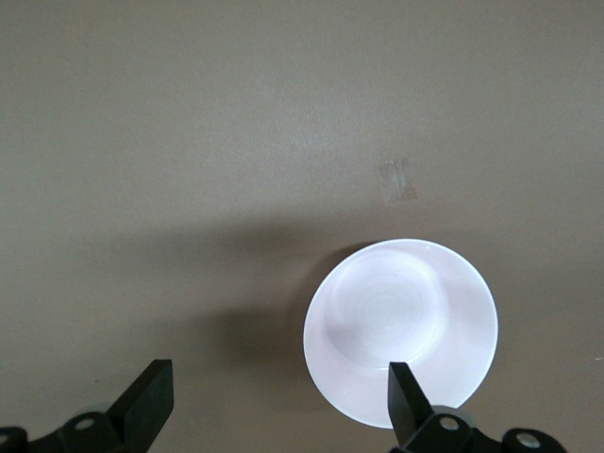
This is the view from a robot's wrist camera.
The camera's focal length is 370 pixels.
Pulling the white bowl @ 408,301 toward the side edge of the photo it's farthest from: left or right?
Answer:
Left
If this photo were printed as a transparency, would the white bowl @ 408,301 appear on the left or right when viewed face-up?
Answer:
Right
